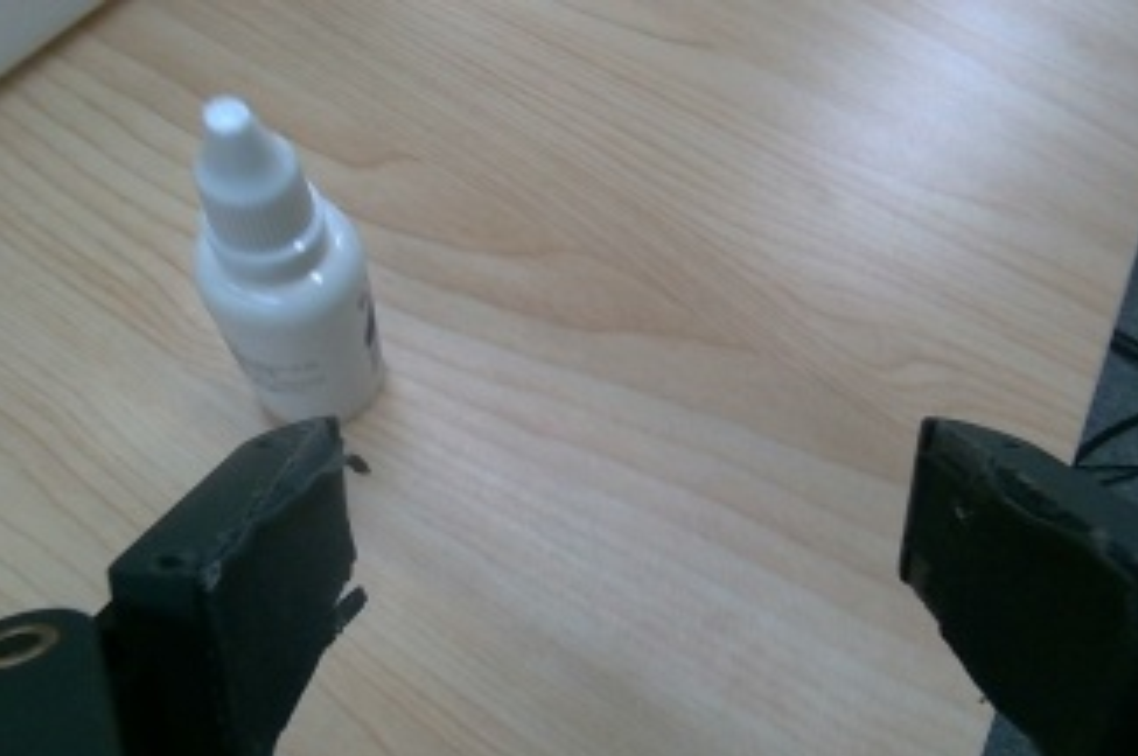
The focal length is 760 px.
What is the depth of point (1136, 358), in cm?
100.5
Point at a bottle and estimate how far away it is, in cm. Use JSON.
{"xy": [285, 271], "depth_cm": 12.9}
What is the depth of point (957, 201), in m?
0.233
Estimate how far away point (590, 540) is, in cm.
17.5
